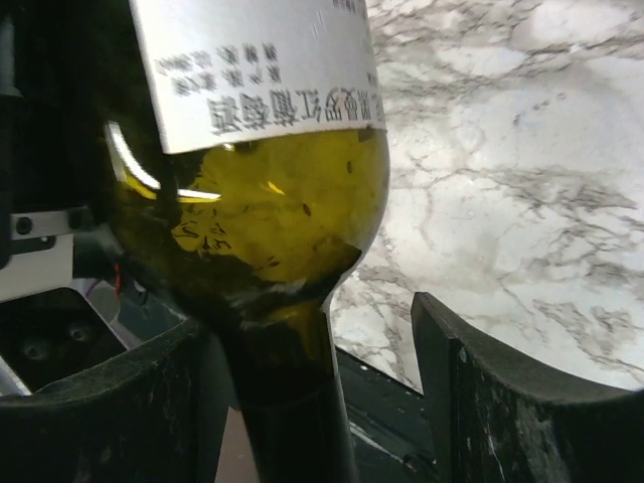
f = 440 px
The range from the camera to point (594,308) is 315 mm.
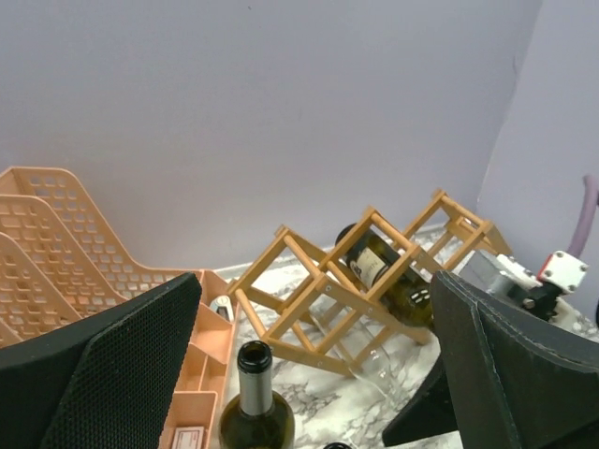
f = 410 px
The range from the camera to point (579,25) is 743 mm.
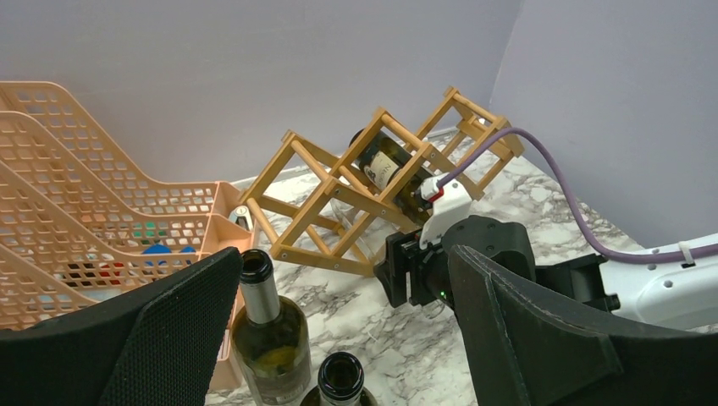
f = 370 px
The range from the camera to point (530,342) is 82 mm.
